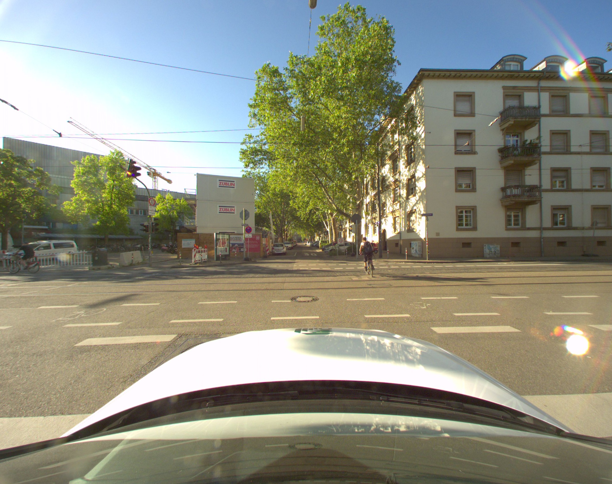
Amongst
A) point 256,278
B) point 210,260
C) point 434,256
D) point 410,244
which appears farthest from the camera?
point 410,244

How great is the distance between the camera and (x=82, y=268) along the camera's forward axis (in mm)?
16525

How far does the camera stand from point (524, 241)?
19.2 m

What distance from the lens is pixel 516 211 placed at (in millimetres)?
19389

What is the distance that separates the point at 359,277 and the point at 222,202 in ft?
65.5

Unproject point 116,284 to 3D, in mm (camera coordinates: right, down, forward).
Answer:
(-7680, 1711, 9094)

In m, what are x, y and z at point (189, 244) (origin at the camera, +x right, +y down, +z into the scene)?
(-11.99, 0.42, 22.81)

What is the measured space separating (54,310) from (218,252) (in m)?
14.2

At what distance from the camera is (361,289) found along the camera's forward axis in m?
7.27

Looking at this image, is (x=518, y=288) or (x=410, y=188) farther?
(x=410, y=188)

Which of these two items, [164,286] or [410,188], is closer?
[164,286]

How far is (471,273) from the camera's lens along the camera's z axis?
34.9 ft

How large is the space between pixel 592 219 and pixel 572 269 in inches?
529

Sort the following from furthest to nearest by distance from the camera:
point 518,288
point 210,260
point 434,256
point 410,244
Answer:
1. point 410,244
2. point 210,260
3. point 434,256
4. point 518,288

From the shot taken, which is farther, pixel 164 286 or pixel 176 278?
pixel 176 278

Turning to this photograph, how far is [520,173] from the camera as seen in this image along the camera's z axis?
19.4m

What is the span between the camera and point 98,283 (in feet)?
30.9

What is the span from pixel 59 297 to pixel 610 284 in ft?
57.9

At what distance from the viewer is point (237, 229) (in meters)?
25.6

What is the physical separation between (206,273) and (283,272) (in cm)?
421

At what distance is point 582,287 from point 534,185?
15252 mm

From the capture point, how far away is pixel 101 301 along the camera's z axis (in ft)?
20.4

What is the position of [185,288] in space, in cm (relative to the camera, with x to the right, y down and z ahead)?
(-439, 165, 804)
